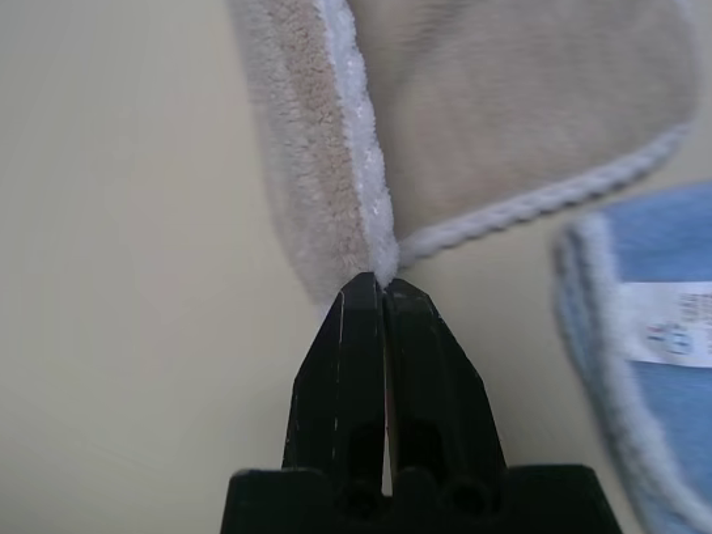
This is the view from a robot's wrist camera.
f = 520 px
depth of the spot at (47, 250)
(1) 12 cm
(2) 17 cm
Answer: 2
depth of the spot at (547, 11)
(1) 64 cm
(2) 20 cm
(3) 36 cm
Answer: 2
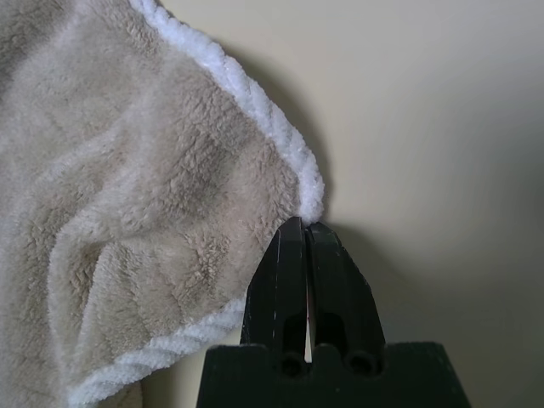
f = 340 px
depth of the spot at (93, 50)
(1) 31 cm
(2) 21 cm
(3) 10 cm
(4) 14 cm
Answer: 4
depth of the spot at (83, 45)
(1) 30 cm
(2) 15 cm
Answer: 2
